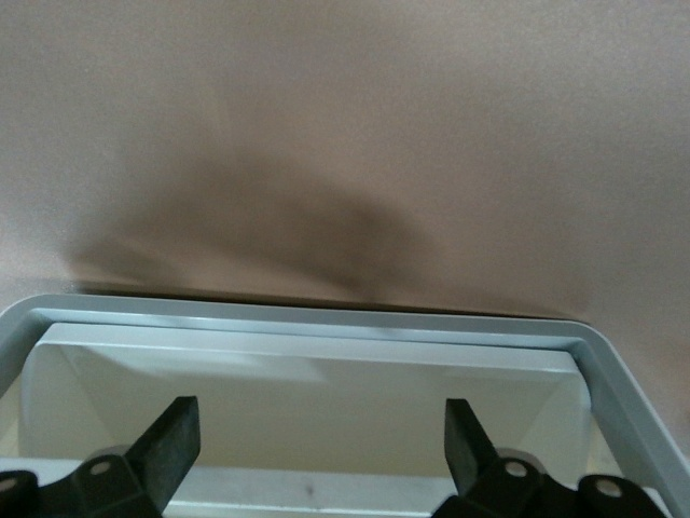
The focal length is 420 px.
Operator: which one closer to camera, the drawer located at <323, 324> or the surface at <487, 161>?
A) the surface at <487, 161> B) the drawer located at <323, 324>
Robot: A) the surface at <487, 161>
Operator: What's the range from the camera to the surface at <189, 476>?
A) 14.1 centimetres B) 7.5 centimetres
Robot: A) 14.1 centimetres
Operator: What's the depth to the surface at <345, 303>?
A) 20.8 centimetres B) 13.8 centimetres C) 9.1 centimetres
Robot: A) 20.8 centimetres
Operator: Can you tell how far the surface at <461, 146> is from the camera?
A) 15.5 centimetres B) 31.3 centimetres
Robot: A) 15.5 centimetres
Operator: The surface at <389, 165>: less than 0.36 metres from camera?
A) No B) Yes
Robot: B) Yes
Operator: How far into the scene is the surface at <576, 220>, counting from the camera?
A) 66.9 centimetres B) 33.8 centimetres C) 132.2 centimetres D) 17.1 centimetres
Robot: D) 17.1 centimetres
